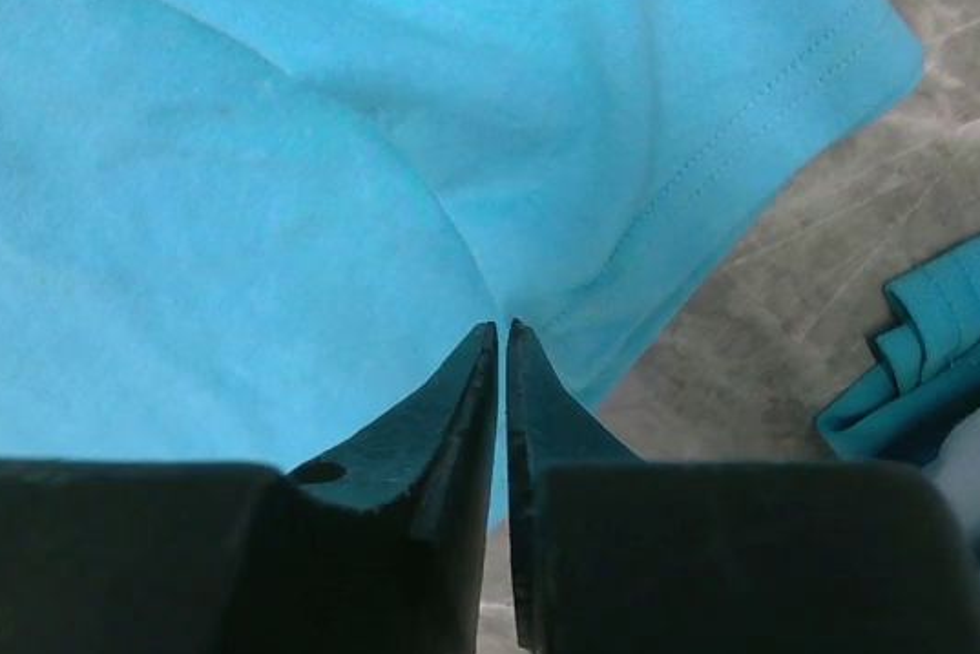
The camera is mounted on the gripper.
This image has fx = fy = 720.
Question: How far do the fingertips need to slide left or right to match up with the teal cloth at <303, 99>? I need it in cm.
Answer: left by 4.1

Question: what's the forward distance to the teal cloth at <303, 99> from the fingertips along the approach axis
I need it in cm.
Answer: 3.6

